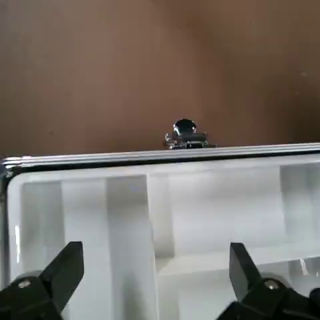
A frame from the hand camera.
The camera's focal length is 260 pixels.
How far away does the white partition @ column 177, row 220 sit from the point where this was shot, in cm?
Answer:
19.6
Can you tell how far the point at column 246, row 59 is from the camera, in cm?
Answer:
30.5
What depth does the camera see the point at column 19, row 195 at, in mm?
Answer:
164
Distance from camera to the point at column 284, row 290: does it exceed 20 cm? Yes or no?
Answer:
No
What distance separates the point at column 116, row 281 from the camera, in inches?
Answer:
7.6
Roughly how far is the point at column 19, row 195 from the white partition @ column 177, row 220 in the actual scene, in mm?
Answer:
109
